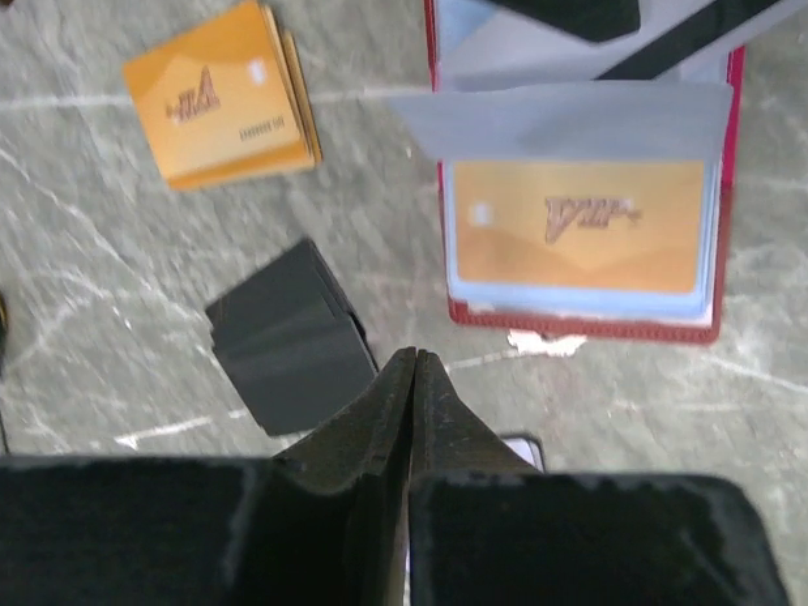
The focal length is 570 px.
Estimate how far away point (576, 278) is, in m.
0.208
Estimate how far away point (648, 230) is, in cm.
19.2
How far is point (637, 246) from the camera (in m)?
0.195
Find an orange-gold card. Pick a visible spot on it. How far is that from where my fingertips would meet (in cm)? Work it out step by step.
Where the fingertips would meet: pixel (417, 362), depth ≈ 14.9 cm
Orange-gold card: pixel (567, 223), depth ≈ 20.3 cm
Forward = object depth - fingertip depth = 20.3 - 14.9 = 5.4 cm
Right of the fingertips ≈ 5.1 cm
Down from the fingertips ≈ -4.3 cm
Distance = sqrt(forward^2 + right^2 + down^2) = sqrt(5.4^2 + 5.1^2 + (-4.3)^2) = 8.6 cm
